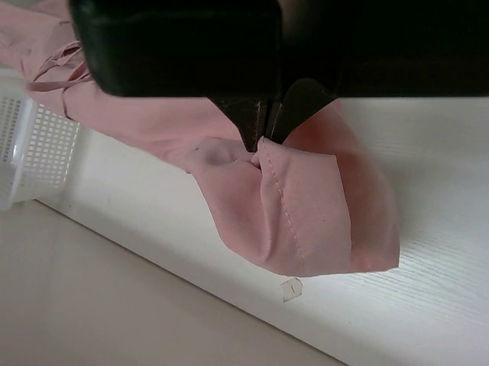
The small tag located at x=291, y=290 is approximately 2.9cm in width.
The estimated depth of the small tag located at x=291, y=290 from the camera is 35.5cm.
